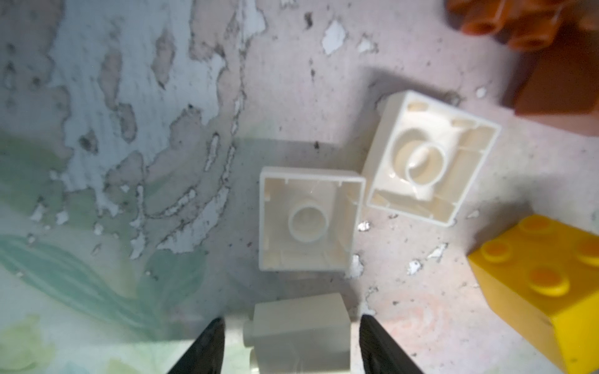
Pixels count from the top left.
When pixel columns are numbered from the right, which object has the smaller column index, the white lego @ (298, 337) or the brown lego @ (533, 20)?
the brown lego
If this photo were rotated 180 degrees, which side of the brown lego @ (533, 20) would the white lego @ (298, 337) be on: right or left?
right
